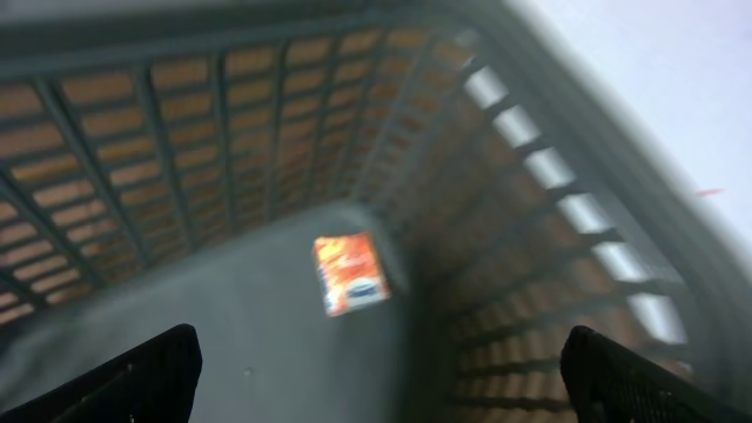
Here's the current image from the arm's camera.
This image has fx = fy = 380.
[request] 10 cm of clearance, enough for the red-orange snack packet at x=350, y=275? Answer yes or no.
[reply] yes
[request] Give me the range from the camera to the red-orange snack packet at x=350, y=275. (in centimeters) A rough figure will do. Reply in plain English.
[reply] Measured from the camera, the red-orange snack packet at x=350, y=275 is 36 cm away.
